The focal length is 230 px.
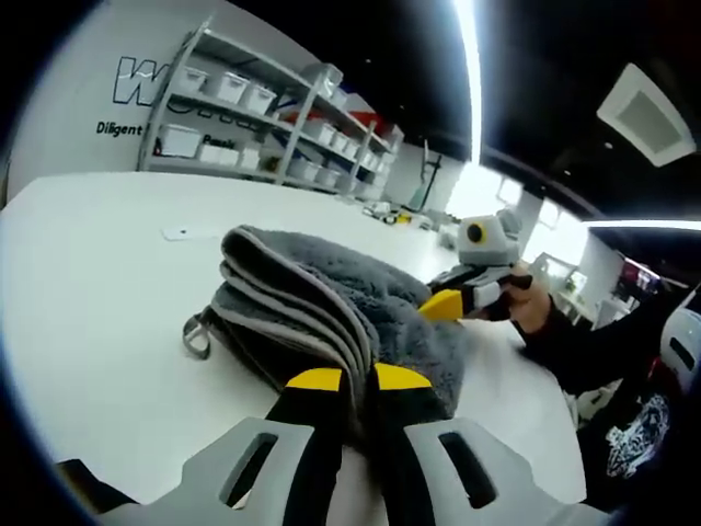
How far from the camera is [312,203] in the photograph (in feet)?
3.047

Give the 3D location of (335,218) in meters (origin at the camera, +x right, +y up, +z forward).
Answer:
(-0.064, 0.145, 0.773)

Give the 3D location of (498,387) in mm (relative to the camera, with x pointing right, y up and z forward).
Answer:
(166, -145, 201)

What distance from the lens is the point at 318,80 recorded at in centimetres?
197.5

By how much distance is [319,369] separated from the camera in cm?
10.0

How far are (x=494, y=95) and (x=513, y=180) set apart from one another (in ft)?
10.177

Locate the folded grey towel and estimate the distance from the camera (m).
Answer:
(329,301), 0.120 m

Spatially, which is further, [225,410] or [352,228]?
[352,228]

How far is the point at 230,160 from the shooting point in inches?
78.18

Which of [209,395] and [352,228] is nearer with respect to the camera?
[209,395]

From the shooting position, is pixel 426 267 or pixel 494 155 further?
pixel 494 155

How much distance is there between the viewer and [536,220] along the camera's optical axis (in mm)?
4620

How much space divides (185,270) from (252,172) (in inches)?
90.69

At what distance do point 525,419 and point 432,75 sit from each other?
3.634m

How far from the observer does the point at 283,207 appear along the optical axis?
64.4 cm

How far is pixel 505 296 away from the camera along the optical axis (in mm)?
263

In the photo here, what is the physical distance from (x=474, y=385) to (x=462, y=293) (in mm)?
104

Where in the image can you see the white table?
(99,285)

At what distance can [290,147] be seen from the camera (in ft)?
7.366
